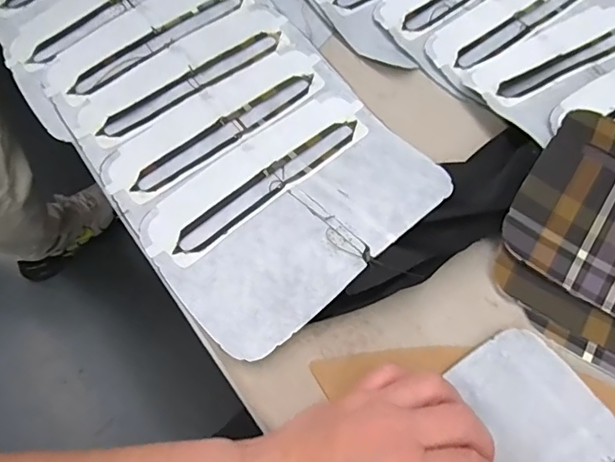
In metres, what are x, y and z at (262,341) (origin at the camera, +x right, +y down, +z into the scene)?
(-0.027, 0.066, 0.292)

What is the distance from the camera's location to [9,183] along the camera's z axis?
0.77 metres

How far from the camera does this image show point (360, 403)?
262 mm

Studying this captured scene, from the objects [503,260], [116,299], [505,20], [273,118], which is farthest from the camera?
[116,299]

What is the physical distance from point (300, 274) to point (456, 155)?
0.15m

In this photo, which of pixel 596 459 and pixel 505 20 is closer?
pixel 596 459

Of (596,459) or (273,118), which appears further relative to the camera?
(273,118)

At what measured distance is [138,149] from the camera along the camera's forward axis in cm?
35.4

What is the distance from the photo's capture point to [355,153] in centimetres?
36.1

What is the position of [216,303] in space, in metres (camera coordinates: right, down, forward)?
(-0.057, 0.046, 0.307)

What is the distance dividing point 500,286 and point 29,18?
16.93 inches

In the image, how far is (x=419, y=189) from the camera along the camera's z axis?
13.45 inches

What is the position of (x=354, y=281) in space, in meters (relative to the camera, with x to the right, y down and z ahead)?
(0.028, 0.031, 0.301)

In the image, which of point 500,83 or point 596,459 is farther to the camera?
point 500,83

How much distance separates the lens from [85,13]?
40.1 cm

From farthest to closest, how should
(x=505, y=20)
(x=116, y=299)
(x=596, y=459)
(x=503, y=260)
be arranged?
(x=116, y=299)
(x=505, y=20)
(x=503, y=260)
(x=596, y=459)

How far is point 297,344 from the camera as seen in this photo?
1.001 ft

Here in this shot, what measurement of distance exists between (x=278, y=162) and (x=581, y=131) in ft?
0.69

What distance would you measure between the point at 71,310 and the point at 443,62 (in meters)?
1.08

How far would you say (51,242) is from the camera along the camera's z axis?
1012 millimetres

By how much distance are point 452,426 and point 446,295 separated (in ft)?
0.32

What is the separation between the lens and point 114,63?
1.261 feet

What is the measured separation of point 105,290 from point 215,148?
3.055 ft
